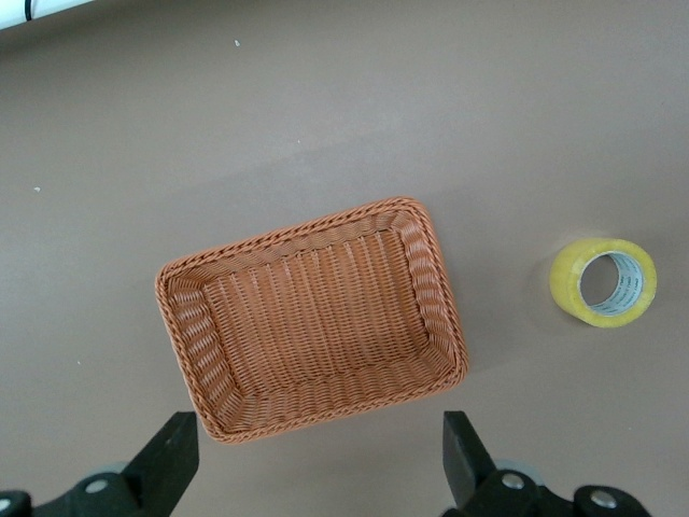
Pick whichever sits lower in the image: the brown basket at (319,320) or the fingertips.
The fingertips
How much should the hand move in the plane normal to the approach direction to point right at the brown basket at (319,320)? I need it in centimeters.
2.9 centimeters left, 5.0 centimeters down
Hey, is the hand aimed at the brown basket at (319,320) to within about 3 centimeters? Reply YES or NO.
NO
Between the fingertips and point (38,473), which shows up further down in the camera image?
Point (38,473)
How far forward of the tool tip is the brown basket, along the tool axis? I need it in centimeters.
About 39.5 centimeters
